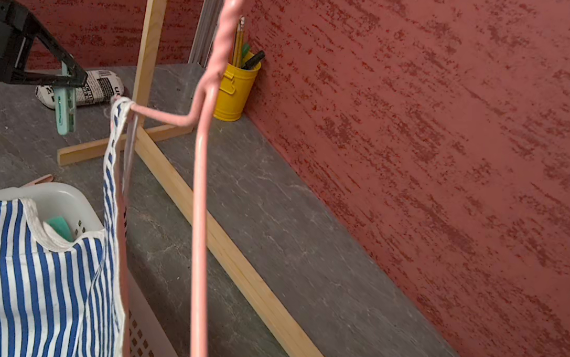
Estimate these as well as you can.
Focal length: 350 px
Question: hey which is further back, pixel column 493, row 8 or pixel column 197, row 324
Answer: pixel column 493, row 8

Question: Find which of pixel column 530, row 189 and pixel column 260, row 340 lies farther from the camera.
Answer: pixel column 530, row 189

Question: Let me check the distance from pixel column 197, row 324 to pixel column 260, row 340. Measure in inches. Leave out the unit.
Answer: 16.1

Question: Between pixel column 530, row 189 and pixel column 493, row 8, how far is it? Measure in inches. Leave out the unit.
Answer: 8.4

Question: Based on this photo, what's the distance between pixel column 515, row 250 and pixel column 146, row 158? Measure in inches. Leave out the unit.
Answer: 21.2

Question: camera to pixel column 515, row 250 longer than camera to pixel column 81, row 244?
Answer: yes

